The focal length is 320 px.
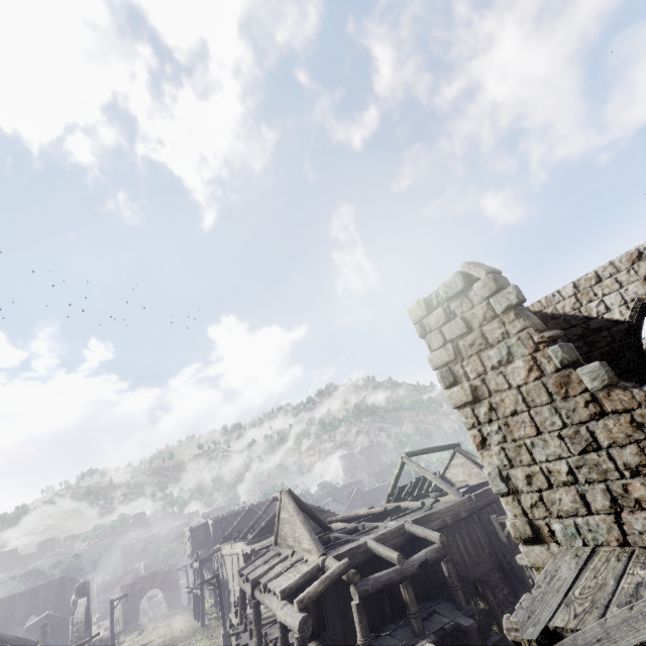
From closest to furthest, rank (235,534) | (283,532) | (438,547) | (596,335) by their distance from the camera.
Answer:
1. (596,335)
2. (438,547)
3. (283,532)
4. (235,534)

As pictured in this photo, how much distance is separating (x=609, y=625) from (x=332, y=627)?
1397 cm

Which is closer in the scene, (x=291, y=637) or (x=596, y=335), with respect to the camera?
(x=596, y=335)

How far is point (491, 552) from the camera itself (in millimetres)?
17203

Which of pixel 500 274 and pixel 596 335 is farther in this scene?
pixel 596 335

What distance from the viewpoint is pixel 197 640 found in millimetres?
26938

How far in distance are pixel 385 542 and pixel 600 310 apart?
44.8ft

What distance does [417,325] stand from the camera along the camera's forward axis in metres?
7.37

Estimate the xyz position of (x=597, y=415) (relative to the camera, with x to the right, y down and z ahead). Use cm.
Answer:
(415, 140, 489)

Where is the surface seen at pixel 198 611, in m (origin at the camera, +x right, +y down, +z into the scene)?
(-12.43, 28.75, 32.22)

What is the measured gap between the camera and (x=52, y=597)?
43031 millimetres

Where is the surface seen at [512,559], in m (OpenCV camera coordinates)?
(9.08, 11.35, 15.49)

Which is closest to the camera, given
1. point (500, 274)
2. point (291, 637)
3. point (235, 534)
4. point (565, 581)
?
point (565, 581)

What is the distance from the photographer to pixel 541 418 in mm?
5469

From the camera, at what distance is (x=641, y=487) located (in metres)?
4.50

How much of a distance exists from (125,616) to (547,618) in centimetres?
6277

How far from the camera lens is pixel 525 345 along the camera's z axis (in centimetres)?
568

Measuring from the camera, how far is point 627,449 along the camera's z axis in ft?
15.2

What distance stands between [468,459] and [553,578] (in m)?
22.2

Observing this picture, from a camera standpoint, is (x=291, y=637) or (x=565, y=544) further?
(x=291, y=637)

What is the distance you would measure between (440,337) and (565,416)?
8.21ft

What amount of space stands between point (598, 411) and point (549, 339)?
48.5 inches

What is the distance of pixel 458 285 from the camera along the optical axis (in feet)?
21.6
